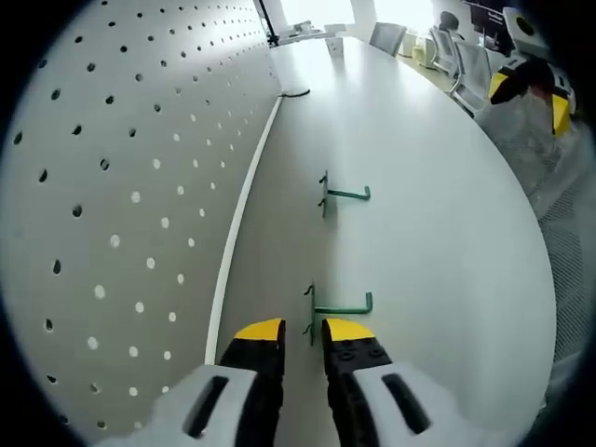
### What depth would a depth sensor at the camera report for pixel <375, 205>, in mm? Leave out the unit.
161

### If you stretched a string from pixel <428, 284> straight to pixel <185, 321>, how long would it be, in mm? Leave out the unit.
170

### Along the viewing direction, how far away is pixel <215, 204>, in mm? Leave out the unit.
148

### How much distance lies between pixel <375, 205> and pixel <434, 213>, point to point, in mm? Leave out the unit.
55

